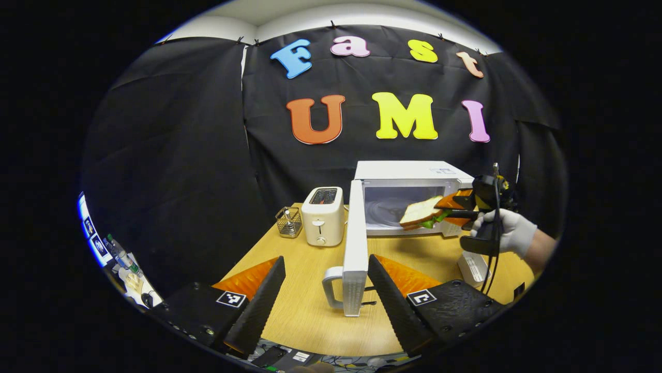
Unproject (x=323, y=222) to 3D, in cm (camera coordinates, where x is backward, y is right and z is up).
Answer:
(-46.8, -1.9, -10.9)

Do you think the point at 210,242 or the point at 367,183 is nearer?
the point at 367,183

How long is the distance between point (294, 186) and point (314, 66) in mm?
768

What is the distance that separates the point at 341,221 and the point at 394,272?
0.40 meters

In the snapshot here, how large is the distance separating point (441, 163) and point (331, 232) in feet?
1.77

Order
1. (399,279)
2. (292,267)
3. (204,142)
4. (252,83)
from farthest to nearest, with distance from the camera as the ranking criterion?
1. (252,83)
2. (204,142)
3. (292,267)
4. (399,279)

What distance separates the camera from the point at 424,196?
58.0cm

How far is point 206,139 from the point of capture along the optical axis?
1.900 feet

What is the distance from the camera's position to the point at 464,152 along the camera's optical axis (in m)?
0.67

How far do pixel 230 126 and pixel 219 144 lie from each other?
0.13 meters

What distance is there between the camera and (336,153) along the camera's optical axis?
80.8cm

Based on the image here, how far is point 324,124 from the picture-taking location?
76.1 centimetres

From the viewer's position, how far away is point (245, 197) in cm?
81.0

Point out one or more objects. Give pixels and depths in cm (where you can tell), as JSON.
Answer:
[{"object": "small wire basket", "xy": [289, 221]}, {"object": "wooden table", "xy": [305, 316]}, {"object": "white toaster", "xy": [323, 214], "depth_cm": 46.3}, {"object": "white microwave", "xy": [408, 178], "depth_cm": 42.7}]

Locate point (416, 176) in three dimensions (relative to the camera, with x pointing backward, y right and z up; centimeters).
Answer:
(-43.8, 25.5, 4.1)

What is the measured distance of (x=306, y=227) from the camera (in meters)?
0.49

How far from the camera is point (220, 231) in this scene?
0.69m
